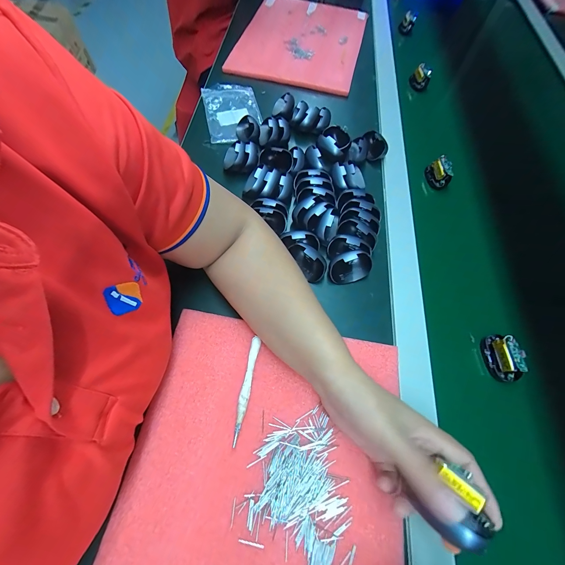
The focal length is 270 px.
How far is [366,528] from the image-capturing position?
0.806ft

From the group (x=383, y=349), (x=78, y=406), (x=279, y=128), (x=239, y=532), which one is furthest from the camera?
(x=279, y=128)

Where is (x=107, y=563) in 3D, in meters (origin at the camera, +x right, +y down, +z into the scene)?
(-0.149, 0.238, 0.228)

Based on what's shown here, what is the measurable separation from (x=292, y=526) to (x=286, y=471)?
0.042 m

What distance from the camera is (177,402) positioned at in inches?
11.18

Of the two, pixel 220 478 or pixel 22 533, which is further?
pixel 220 478

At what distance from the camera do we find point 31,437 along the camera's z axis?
159mm

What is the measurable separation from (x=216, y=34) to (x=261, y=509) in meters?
1.093

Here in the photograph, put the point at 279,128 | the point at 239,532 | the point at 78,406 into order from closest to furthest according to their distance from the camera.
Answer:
the point at 78,406, the point at 239,532, the point at 279,128

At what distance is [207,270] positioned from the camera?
0.329 metres

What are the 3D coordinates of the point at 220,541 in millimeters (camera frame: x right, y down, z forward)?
(-55, 228, 237)

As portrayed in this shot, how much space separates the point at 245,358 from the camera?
305mm

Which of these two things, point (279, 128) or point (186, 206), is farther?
point (279, 128)

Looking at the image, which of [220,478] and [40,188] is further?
[220,478]

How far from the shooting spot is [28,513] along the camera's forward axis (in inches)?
5.84

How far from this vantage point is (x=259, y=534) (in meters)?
0.240

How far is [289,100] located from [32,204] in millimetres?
490

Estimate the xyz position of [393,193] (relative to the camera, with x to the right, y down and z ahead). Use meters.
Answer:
(0.216, -0.173, 0.524)

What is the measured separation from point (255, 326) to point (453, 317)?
1.265m

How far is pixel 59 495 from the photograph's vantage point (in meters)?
0.164

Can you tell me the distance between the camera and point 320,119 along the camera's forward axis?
18.99 inches

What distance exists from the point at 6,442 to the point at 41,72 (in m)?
0.200

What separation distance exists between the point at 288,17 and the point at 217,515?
1000 mm
